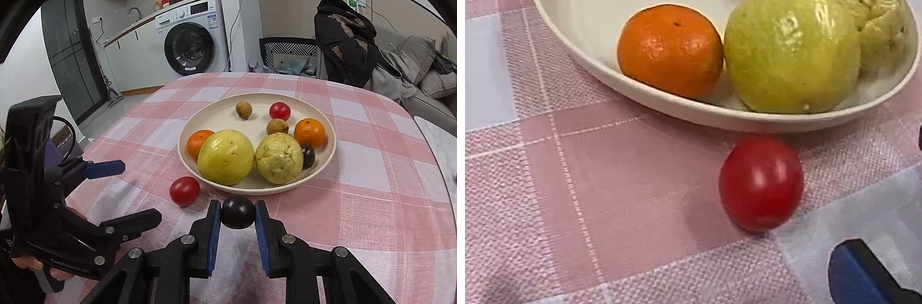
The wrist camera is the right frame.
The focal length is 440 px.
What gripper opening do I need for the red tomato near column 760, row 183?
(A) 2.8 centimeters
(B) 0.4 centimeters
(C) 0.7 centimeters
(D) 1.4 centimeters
A

